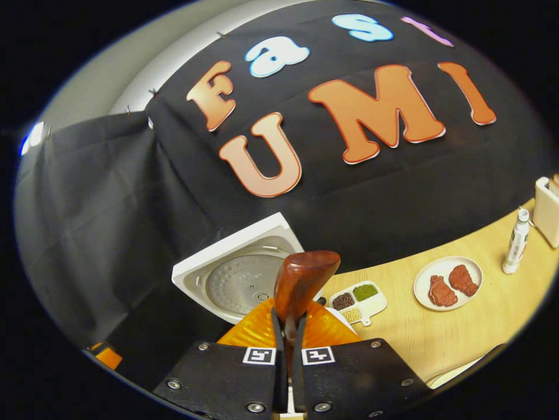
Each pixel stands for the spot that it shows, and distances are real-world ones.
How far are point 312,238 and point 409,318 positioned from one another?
51.2cm

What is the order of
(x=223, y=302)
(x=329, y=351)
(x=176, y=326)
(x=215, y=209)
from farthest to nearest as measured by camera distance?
1. (x=215, y=209)
2. (x=176, y=326)
3. (x=223, y=302)
4. (x=329, y=351)

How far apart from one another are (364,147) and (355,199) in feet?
0.658

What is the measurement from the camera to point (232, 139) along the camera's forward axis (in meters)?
0.675

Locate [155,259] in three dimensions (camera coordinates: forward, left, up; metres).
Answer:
(0.593, 0.497, -0.220)

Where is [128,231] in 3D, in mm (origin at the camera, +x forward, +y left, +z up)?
(546, 593, -92)

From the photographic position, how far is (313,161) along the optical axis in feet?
1.965

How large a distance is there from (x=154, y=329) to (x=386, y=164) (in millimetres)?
1062

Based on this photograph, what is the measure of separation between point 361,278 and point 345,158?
1.535 feet

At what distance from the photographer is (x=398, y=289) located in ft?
1.384

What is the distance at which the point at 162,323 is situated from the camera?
47.7 cm

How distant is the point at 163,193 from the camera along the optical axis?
2.452ft

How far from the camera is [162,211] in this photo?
0.709 m

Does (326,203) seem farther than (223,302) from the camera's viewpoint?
Yes

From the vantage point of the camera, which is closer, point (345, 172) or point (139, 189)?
point (345, 172)

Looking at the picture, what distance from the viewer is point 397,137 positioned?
0.445 metres

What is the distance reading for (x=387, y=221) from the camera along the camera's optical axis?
0.581 m

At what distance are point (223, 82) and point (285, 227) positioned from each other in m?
0.738

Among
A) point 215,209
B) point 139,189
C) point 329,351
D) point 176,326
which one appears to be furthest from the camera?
point 215,209

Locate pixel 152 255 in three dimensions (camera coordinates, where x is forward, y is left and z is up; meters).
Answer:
(0.591, 0.508, -0.199)

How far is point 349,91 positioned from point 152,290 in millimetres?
1041

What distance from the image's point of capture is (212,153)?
0.757 m

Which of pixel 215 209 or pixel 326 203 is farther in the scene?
pixel 215 209
